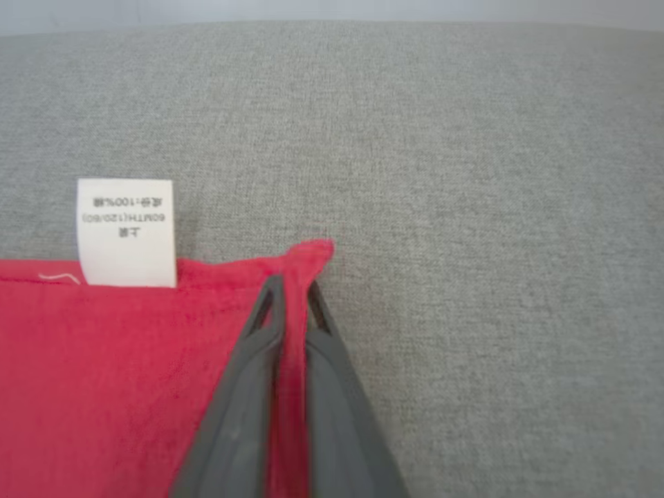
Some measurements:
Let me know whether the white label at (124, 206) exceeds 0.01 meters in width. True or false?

True

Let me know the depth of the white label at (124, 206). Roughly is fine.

9 centimeters

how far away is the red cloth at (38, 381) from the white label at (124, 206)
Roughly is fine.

6 centimeters

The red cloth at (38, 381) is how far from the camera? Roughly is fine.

10 centimeters

